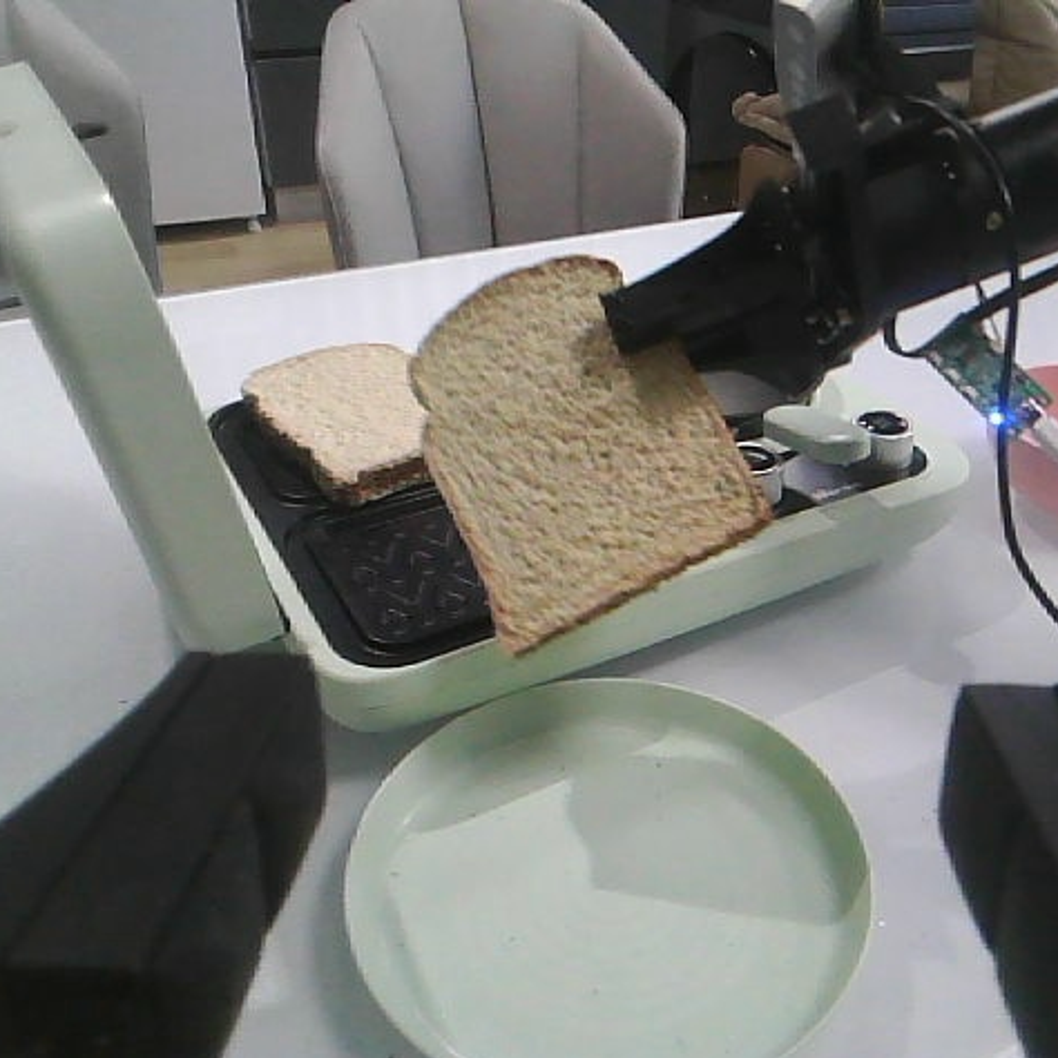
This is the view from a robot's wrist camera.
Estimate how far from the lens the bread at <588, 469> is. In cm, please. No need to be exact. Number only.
38
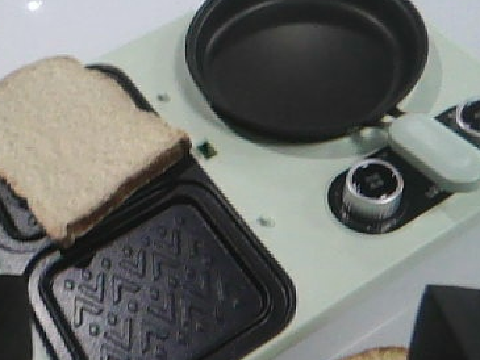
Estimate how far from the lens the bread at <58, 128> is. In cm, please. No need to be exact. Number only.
42
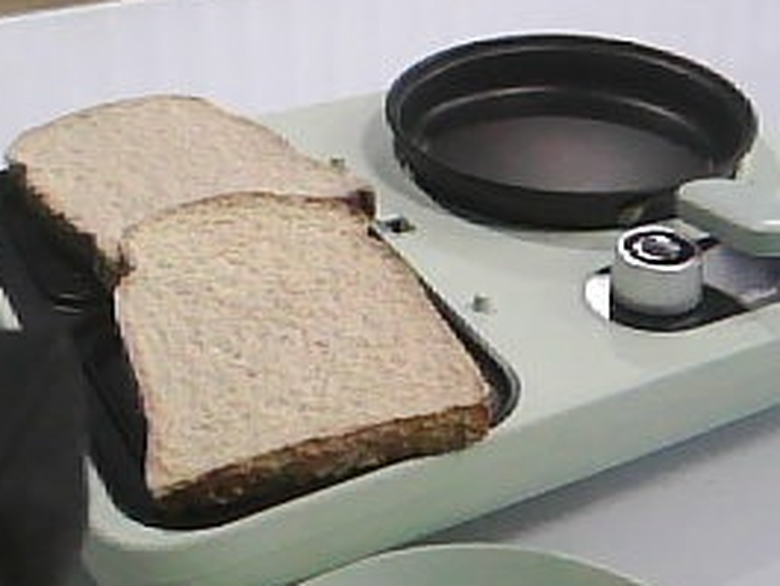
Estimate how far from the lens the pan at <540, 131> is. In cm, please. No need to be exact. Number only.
67
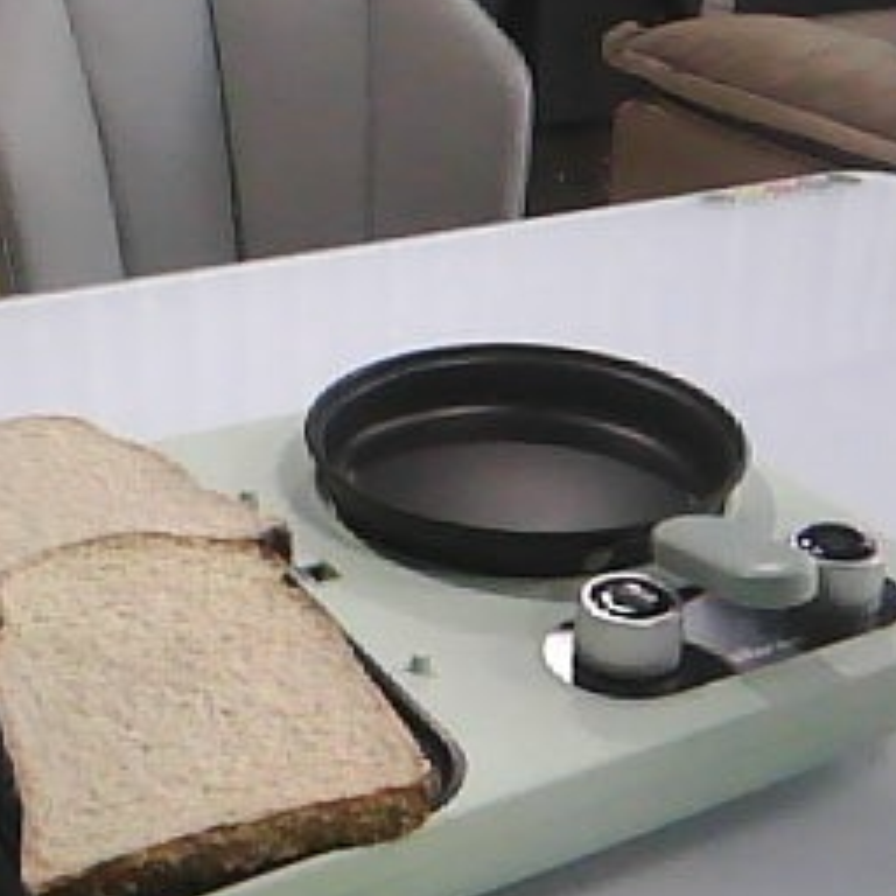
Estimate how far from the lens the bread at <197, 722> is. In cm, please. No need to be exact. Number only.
47
